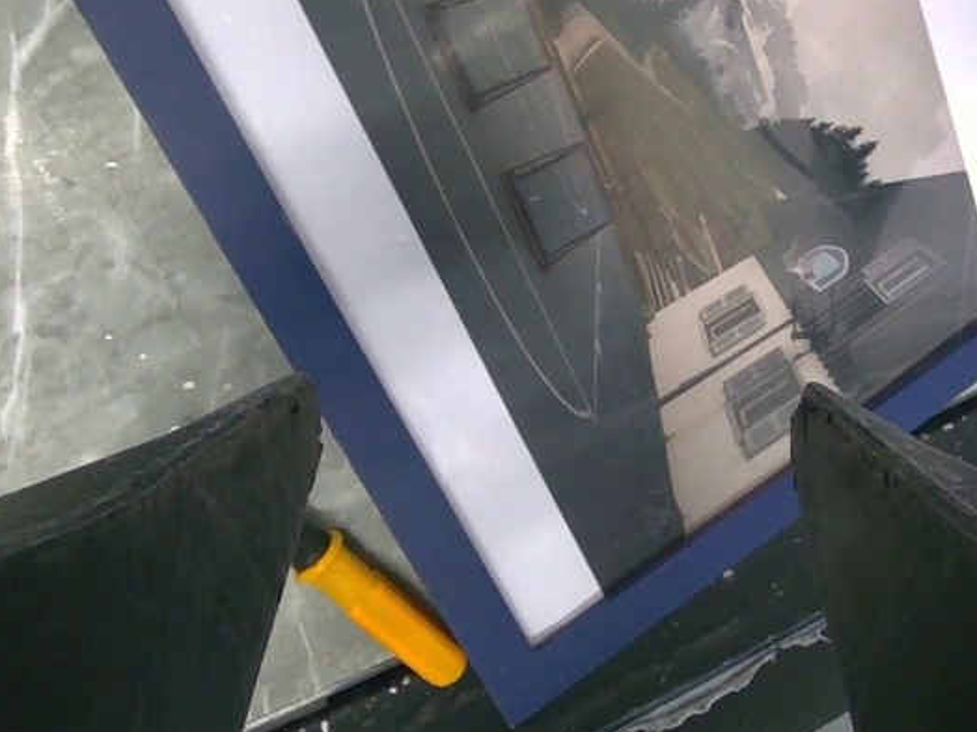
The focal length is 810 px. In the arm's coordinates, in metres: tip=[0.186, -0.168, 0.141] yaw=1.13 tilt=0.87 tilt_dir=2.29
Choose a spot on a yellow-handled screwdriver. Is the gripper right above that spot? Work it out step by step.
Yellow-handled screwdriver: pixel (329, 565)
Spot straight below the gripper: (406, 315)
Gap right in the image ≈ -0.026 m
Gap up in the image ≈ -0.078 m
Image right, in the arm's axes = (cos(yaw), sin(yaw)) = (cos(1.13), sin(1.13)) = (0.427, 0.904)
Image up, in the arm's axes = (-sin(yaw), cos(yaw)) = (-0.904, 0.427)
Move = gap right * image right + gap up * image up = -0.026 * (0.427, 0.904) + (-0.078) * (-0.904, 0.427) = (0.059, -0.057) m
Goal = tip + move = (0.186, -0.168) + (0.059, -0.057) = (0.245, -0.225) m
Distance to move = sqrt(0.059^2 + (-0.057)^2) = 0.082 m
Lined up (within 0.02 m)? 0.082 >= 0.02, so no
